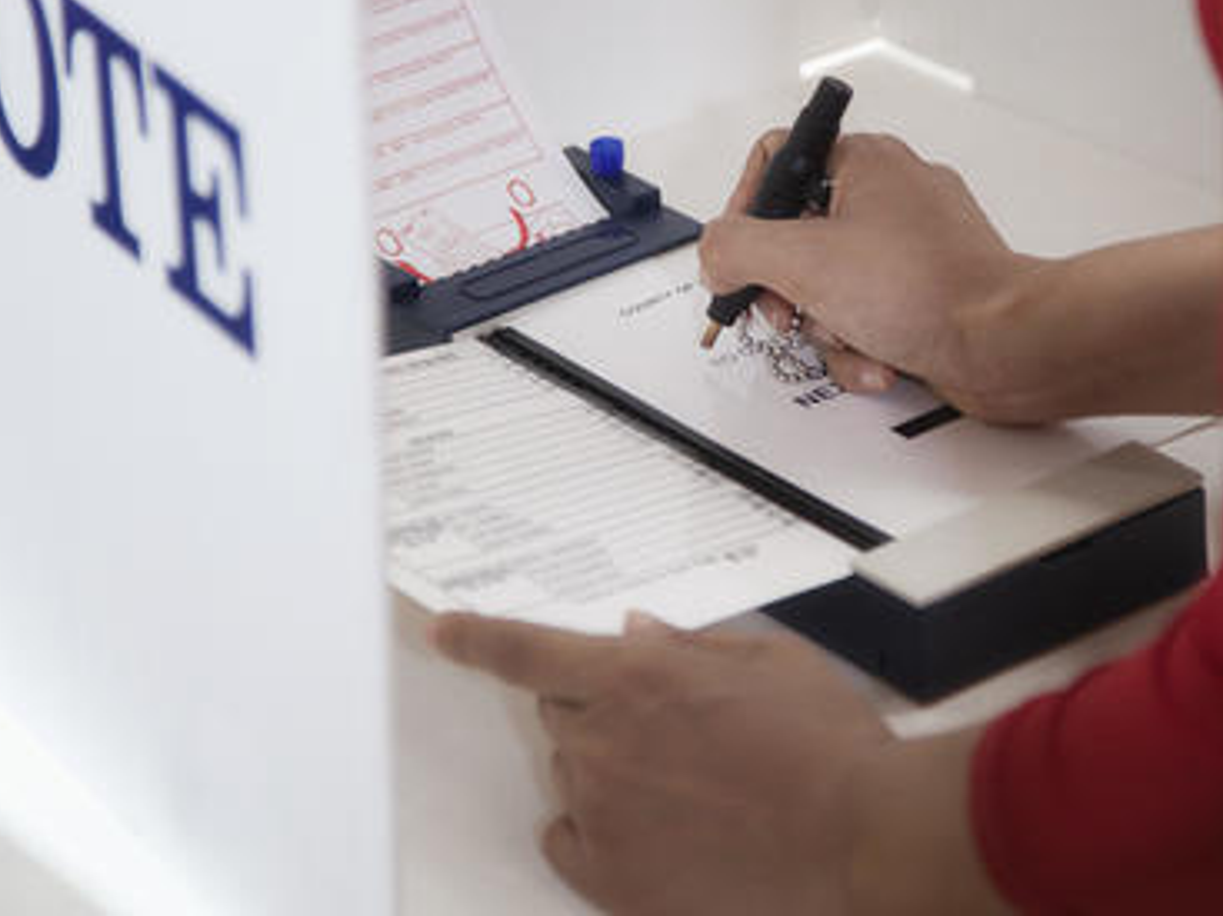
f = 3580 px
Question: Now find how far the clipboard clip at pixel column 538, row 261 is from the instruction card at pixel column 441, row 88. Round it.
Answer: I'd say 8 cm.

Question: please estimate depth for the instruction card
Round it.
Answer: It's about 138 cm away.

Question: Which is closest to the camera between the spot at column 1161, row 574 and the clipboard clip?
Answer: Should be the spot at column 1161, row 574.

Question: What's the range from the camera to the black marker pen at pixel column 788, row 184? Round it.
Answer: Its depth is about 132 cm.

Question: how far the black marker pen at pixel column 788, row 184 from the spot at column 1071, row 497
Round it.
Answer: They're about 21 cm apart.

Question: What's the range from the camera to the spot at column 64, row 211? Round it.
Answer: It's 98 cm away.

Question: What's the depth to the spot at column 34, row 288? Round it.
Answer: Roughly 101 cm from the viewpoint.

